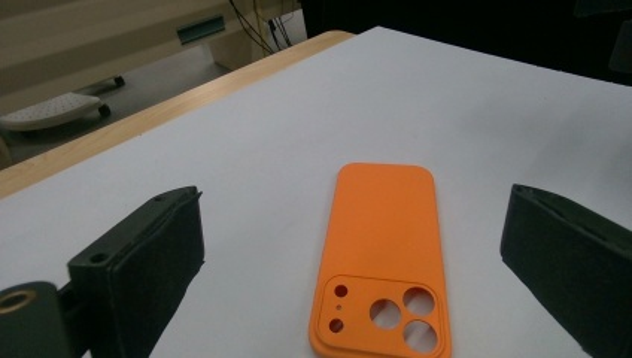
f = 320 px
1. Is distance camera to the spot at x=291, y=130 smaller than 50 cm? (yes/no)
Yes
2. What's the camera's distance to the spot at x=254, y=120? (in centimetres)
Approx. 35.5 cm
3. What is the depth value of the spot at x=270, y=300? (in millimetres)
Approx. 201 mm
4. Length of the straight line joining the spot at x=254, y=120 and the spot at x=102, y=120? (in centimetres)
Approx. 163.6 cm
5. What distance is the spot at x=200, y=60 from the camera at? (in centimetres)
Approx. 207.8 cm
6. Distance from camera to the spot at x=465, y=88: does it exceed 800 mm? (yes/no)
No
